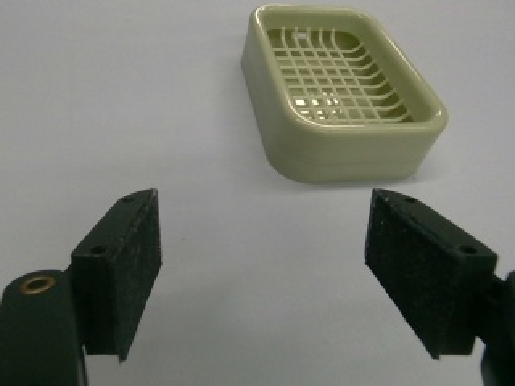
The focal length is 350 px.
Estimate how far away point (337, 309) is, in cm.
13.7
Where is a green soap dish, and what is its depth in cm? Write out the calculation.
Location: (351, 113)
Edge pixels: (250, 94), (433, 94)
Span in the image = 433 - 250 = 183 px
Physical span: about 9.6 cm
Depth = focal length * physical span / span in the image = 350 * 9.6 / 183 = 18.4 cm
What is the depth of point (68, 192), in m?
0.160
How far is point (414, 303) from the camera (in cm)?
8.1
